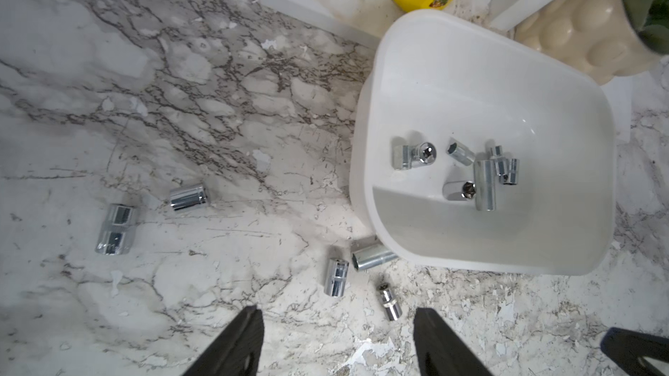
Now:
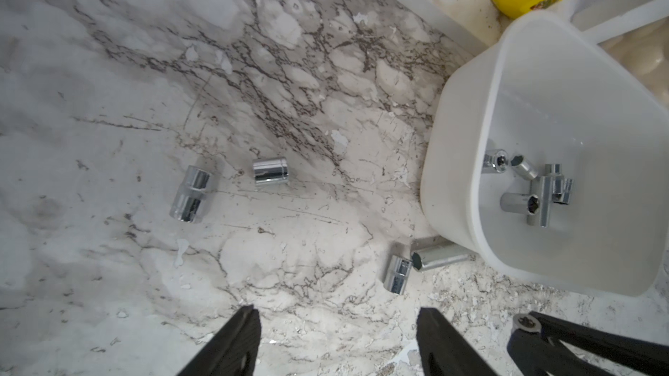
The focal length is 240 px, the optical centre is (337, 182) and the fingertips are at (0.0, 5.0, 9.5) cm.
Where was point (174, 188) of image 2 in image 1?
[100, 226]
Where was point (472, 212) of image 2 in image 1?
[370, 208]
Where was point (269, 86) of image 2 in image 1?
[185, 120]
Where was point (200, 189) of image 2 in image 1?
[122, 224]
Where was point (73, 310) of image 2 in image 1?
[18, 347]
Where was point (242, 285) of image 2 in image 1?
[179, 306]
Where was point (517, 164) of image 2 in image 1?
[453, 153]
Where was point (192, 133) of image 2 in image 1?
[115, 173]
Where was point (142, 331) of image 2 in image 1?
[85, 359]
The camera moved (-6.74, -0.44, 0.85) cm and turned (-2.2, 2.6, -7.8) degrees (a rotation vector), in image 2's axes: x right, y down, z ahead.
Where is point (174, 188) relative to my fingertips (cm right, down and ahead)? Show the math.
In image 1: (100, 226)
Lens distortion: small
Without the rotation = (100, 226) rotated by (2.2, -2.6, 7.8) degrees = (75, 184)
Disparity in x = 75 - 174 = -99 px
Pixels from centre = 75 - 337 = -262 px
Depth = (focal length * move right - pixels from centre * move ahead) / disparity = (240 * (-6.74) - (-262) * 0.85) / (-99) = (-1617.6 - (-222.7)) / (-99) = -1394.9 / (-99) = 14.1 cm
Right of the camera = (x - centre x) * depth / focal length = (174 - 337) * 14.1 / 240 = -9.6 cm
Down from the camera = (y - centre y) * depth / focal length = (188 - 182) * 14.1 / 240 = 0.4 cm
Offset = (right, down, depth) - fingertips = (-9.6, 0.4, 14.1) - (0.0, 5.0, 9.5) = (-9.6, -4.6, 4.6) cm
Between the fingers? no
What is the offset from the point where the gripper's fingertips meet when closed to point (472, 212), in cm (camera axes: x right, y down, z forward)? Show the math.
In image 1: (370, 208)
Lens distortion: small
Without the rotation = (370, 208) rotated by (2.2, -2.6, 7.8) degrees = (356, 202)
Disparity in x = 356 - 472 = -116 px
Pixels from centre = 356 - 337 = 19 px
Depth = (focal length * move right - pixels from centre * move ahead) / disparity = (240 * (-6.74) - 19 * 0.85) / (-116) = (-1617.6 - 16.15) / (-116) = -1633.75 / (-116) = 14.1 cm
Right of the camera = (x - centre x) * depth / focal length = (472 - 337) * 14.1 / 240 = 7.9 cm
Down from the camera = (y - centre y) * depth / focal length = (212 - 182) * 14.1 / 240 = 1.8 cm
Offset = (right, down, depth) - fingertips = (7.9, 1.8, 14.1) - (0.0, 5.0, 9.5) = (7.9, -3.2, 4.6) cm
Between the fingers? no
